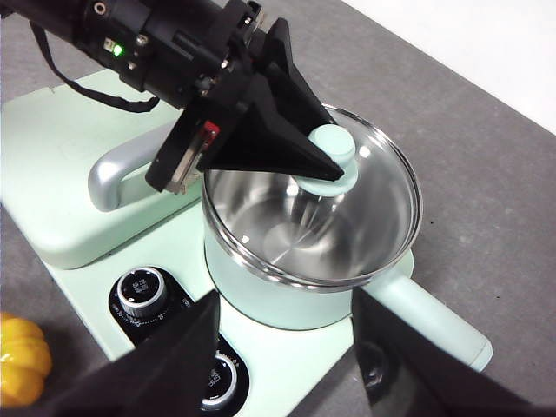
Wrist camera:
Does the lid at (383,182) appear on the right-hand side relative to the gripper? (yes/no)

yes

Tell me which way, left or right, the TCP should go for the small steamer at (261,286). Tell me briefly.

For the small steamer at (261,286), it's left.

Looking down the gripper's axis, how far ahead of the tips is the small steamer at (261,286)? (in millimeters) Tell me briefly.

Something like 115 millimeters.

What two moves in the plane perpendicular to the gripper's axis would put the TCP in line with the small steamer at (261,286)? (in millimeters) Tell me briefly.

Shift 16 millimeters left and 68 millimeters down.

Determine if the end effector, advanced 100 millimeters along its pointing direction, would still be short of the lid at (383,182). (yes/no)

yes

